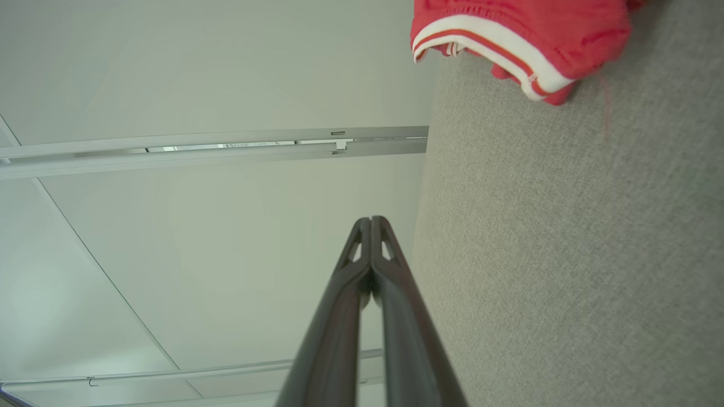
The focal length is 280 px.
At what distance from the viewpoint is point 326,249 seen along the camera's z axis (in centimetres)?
83.8

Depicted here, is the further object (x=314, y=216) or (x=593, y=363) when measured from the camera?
(x=314, y=216)

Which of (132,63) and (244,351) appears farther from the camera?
(244,351)

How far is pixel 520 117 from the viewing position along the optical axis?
0.186m

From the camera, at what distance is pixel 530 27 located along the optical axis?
0.128 m

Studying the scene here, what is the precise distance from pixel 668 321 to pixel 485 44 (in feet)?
0.515

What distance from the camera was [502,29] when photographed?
14.1 cm

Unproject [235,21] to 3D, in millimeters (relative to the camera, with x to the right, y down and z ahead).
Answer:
(-237, -342, 509)

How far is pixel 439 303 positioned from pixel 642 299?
0.825ft

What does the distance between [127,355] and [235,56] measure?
1127 mm

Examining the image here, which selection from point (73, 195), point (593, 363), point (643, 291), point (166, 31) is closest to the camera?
point (643, 291)

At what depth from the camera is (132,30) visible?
0.489m

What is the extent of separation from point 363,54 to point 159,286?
87.0 cm

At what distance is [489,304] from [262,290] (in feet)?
2.653

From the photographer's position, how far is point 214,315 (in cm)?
92.6

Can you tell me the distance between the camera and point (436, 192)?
34.0 cm

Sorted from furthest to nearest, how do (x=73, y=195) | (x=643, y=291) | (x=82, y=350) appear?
(x=82, y=350)
(x=73, y=195)
(x=643, y=291)

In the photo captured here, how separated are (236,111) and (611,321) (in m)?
0.661

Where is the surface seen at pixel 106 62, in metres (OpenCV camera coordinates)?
(-0.494, -0.273, 0.510)

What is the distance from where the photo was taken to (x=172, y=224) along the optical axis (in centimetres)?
71.9

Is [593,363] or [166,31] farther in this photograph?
[166,31]

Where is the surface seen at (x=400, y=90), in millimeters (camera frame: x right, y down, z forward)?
(86, -255, 626)

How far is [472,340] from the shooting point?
10.76 inches
